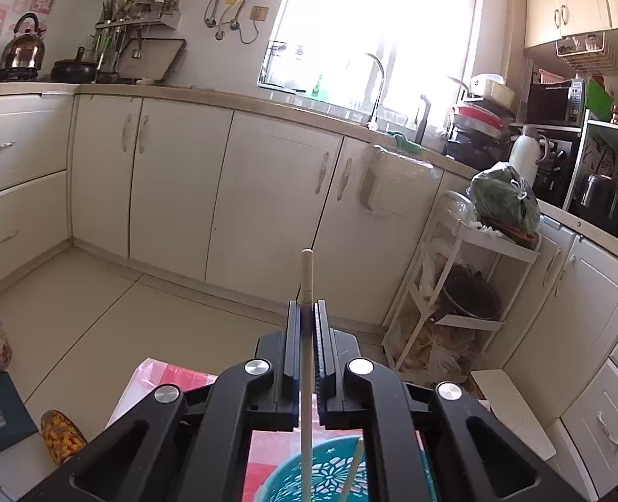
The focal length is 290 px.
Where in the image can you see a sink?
(378, 118)

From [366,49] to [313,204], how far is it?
0.999 metres

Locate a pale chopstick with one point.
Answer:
(306, 382)

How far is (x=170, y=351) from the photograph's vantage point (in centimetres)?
84.1

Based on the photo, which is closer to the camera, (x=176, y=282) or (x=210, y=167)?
(x=210, y=167)

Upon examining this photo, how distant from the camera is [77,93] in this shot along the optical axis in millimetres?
775

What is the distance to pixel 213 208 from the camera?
0.984 metres

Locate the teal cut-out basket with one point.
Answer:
(284,499)

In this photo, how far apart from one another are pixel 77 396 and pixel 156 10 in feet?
5.720

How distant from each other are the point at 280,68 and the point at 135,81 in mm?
768

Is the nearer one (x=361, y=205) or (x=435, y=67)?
(x=361, y=205)

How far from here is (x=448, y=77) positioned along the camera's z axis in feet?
3.832

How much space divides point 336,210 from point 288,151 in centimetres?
25.1

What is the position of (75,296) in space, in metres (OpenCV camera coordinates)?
(-0.905, 0.192, 0.848)

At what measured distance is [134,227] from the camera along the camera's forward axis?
1.023 meters

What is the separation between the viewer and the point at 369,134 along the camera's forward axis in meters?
0.865

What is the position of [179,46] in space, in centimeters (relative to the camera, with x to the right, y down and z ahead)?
(-68.7, -107.7, 114.0)

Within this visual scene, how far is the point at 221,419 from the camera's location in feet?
0.179

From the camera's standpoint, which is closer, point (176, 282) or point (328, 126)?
point (328, 126)

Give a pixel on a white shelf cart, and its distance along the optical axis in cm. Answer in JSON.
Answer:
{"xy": [503, 245], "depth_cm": 71.6}

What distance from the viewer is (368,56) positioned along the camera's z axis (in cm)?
115.0
